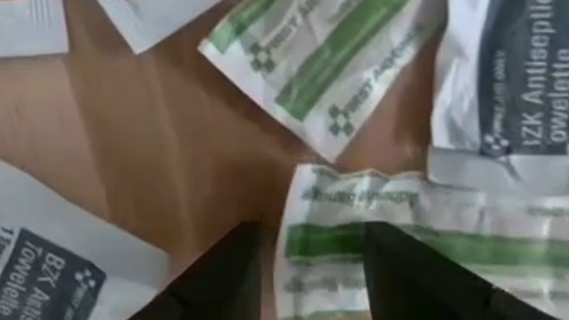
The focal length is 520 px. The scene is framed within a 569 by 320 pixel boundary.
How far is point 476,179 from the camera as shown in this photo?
0.113m

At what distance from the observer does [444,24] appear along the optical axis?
4.15 inches

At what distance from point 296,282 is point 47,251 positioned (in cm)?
5.4

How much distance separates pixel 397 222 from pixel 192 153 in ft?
0.154

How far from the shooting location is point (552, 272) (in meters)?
0.119

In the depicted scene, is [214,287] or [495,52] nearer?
[214,287]

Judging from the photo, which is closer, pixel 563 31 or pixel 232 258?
pixel 232 258

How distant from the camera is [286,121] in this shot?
4.20 inches

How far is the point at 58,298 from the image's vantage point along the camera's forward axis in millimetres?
113

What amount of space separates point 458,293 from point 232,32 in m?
0.063

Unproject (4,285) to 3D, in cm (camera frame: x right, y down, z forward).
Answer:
(-6.1, 2.7, 11.1)

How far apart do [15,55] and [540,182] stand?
11.2 cm

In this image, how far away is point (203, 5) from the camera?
10.1 cm

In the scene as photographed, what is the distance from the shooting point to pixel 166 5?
0.100 m

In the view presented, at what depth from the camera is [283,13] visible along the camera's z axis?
0.102m

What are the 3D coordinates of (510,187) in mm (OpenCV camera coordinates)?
(49, 6, 114)

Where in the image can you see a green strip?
(502, 248)
